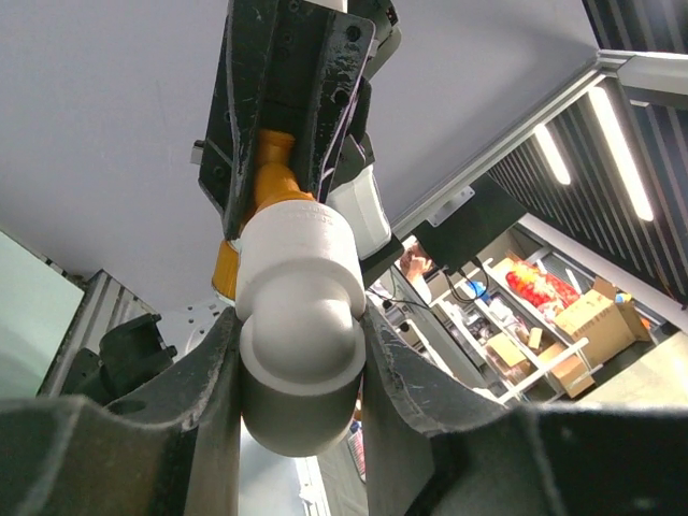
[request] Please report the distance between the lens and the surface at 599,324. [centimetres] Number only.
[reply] 398.2
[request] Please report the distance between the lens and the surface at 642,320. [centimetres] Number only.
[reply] 408.6
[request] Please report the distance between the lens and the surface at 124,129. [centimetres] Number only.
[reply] 69.6
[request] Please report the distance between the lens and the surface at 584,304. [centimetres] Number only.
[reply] 409.9
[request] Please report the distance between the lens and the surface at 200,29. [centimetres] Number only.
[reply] 66.5
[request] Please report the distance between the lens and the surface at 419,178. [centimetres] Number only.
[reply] 85.0
